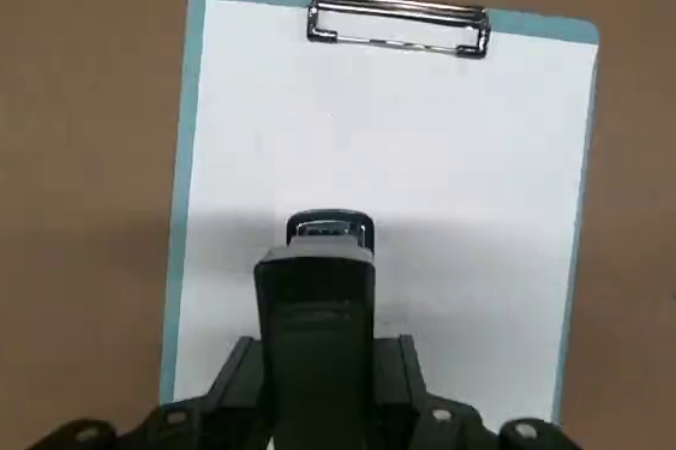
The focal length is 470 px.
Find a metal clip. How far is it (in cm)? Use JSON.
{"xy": [398, 22], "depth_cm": 24.4}
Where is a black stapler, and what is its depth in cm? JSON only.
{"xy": [317, 304], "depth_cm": 11.4}
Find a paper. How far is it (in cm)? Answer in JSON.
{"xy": [447, 149], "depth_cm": 25.0}
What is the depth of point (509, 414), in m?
0.261
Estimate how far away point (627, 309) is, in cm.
26.3
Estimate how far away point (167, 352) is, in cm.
24.8
